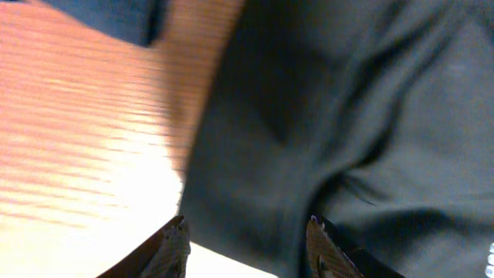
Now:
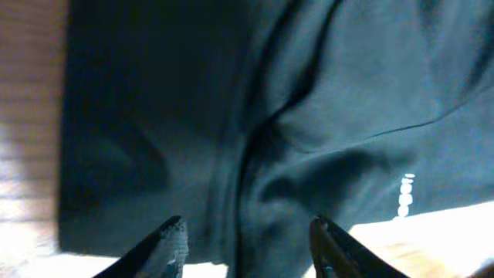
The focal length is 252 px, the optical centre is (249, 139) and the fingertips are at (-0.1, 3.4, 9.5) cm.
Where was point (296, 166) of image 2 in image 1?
[359, 212]
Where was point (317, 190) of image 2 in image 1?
[378, 237]
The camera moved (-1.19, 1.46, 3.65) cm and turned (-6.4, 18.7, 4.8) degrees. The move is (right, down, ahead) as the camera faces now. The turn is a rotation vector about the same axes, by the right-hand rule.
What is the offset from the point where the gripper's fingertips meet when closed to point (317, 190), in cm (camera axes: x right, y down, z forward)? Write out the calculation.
Match in image 1: (378, 237)
Lens distortion: small
Corrected for the turn = (378, 237) rotated by (6.4, -18.7, -4.8) degrees = (289, 191)
Parallax in x = 289 - 317 = -28 px
Pixels from centre = 289 - 249 = 40 px
Depth = (focal length * move right - pixels from centre * move ahead) / parallax = (252 * (-1.19) - 40 * 3.65) / (-28) = (-299.88 - 146) / (-28) = -445.88 / (-28) = 15.9 cm
Right of the camera = (x - centre x) * depth / focal length = (317 - 249) * 15.9 / 252 = 4.3 cm
Down from the camera = (y - centre y) * depth / focal length = (190 - 139) * 15.9 / 252 = 3.2 cm
From the fingertips = (right, down, depth) - fingertips = (4.3, 3.2, 15.9) - (-0.1, 3.4, 9.5) = (4.4, -0.2, 6.4) cm
Between the fingers? no
